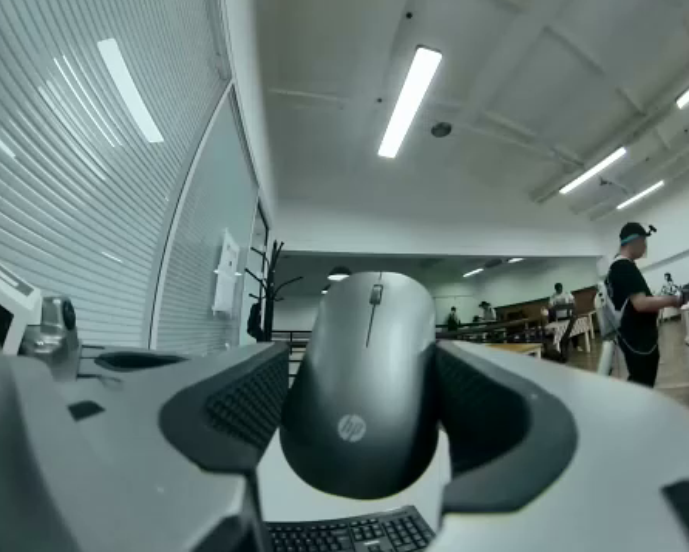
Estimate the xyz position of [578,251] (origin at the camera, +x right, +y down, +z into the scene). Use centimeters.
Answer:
(522.6, -29.9, 382.3)

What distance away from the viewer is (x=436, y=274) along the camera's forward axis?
5223mm

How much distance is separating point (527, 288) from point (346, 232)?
15.041ft

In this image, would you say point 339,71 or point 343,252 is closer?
point 339,71

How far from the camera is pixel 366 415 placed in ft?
0.26

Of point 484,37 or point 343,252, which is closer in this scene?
point 484,37

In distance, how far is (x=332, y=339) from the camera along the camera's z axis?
0.340 ft

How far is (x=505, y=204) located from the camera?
370.7 centimetres

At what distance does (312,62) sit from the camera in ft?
5.70

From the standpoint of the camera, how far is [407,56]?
1649 mm

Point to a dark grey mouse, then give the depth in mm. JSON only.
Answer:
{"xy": [362, 402], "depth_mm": 83}

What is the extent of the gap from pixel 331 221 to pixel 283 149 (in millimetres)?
1263

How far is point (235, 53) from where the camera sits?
84.0cm

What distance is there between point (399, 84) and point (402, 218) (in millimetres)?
1864

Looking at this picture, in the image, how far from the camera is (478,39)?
4.409 feet

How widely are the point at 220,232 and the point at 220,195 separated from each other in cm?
21.3

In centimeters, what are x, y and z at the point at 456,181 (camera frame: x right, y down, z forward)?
(199.0, -162.0, 361.2)

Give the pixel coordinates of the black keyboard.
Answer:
(343,543)

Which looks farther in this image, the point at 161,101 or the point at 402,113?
the point at 402,113
